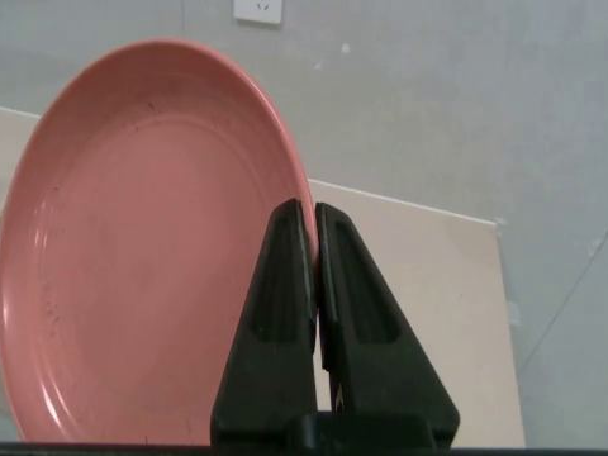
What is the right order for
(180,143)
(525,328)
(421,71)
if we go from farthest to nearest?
1. (525,328)
2. (421,71)
3. (180,143)

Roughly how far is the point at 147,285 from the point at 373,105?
58.7 cm

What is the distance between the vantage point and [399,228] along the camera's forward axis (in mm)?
727

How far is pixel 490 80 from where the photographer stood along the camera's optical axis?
61.2 centimetres

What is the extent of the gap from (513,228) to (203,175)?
683 mm

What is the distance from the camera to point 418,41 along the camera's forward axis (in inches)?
24.19

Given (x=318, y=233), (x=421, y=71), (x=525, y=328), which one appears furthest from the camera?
(x=525, y=328)

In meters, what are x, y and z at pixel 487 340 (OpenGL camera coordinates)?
(0.230, -0.141, -0.538)

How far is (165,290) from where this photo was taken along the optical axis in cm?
16.8

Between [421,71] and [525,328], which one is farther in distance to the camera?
[525,328]

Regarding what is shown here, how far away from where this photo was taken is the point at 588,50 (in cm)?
55.9

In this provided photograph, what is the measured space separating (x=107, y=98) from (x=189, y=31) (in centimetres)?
63.2

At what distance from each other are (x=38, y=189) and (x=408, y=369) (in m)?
0.185

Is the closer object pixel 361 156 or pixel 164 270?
pixel 164 270

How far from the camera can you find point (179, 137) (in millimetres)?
166

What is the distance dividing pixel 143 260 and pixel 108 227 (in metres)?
0.025

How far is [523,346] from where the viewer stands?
2.753 ft

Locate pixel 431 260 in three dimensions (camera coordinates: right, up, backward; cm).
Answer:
(19.9, -5.0, -66.6)

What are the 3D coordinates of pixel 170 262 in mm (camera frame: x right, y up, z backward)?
(-55, -14, -168)

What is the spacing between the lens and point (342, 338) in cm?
8.1

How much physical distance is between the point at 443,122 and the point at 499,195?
6.09 inches

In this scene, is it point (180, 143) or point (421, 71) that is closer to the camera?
point (180, 143)

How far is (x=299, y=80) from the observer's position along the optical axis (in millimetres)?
703
